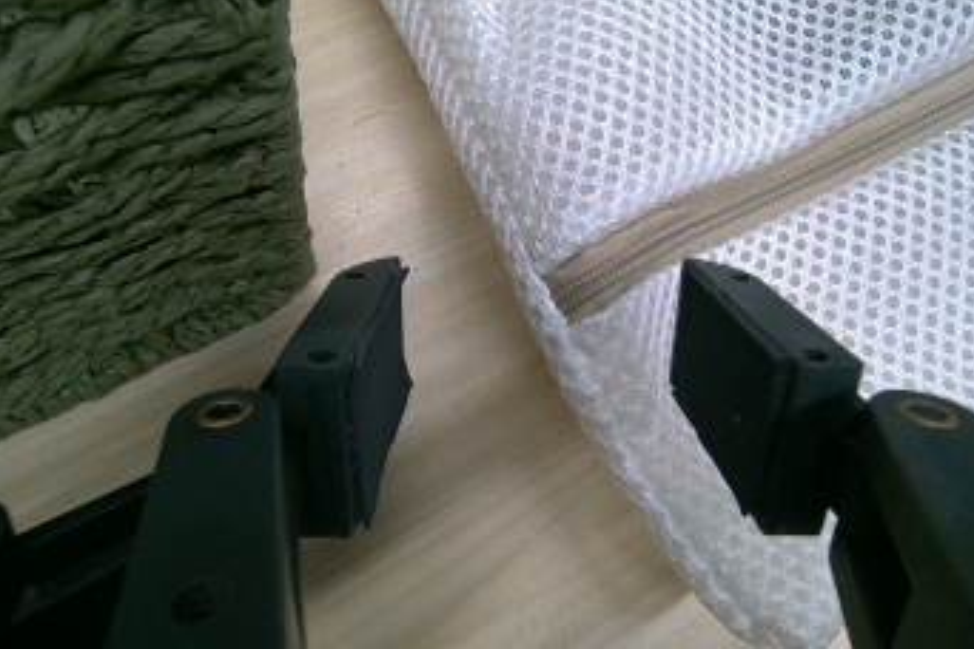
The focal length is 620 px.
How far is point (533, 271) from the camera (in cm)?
12.9
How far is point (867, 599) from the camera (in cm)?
6.6
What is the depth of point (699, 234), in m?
0.15
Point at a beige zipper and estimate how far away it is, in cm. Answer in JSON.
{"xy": [807, 166], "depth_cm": 16.4}
